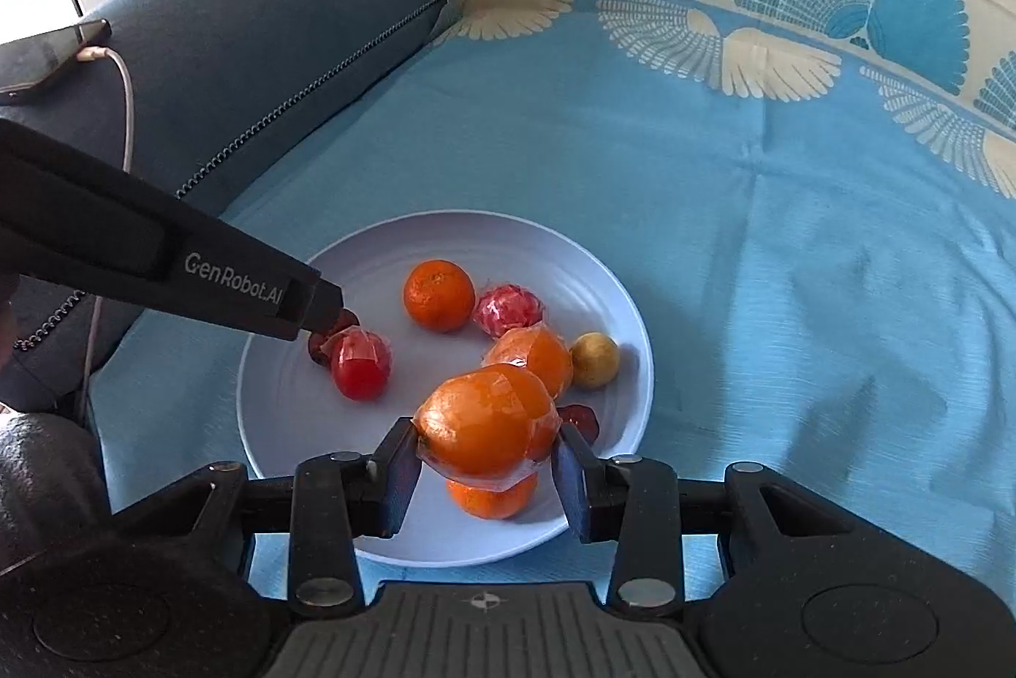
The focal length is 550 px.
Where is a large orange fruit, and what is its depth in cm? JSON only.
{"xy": [490, 423], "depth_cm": 12.2}
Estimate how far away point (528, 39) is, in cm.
50.6
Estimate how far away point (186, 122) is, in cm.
31.3
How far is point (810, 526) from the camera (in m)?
0.07
